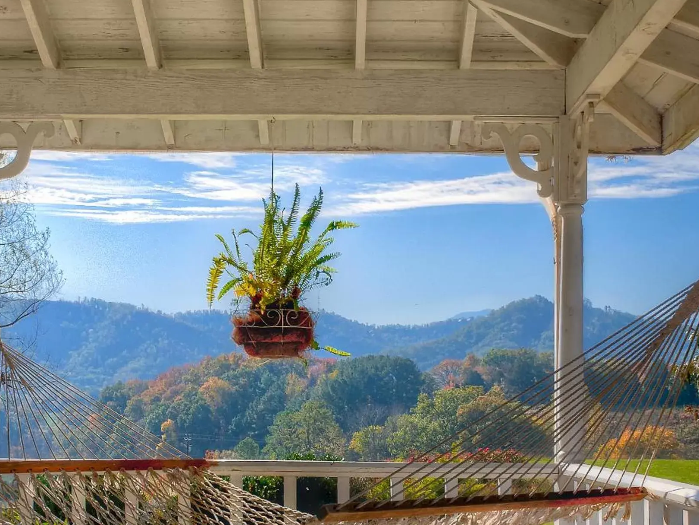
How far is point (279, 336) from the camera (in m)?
3.69
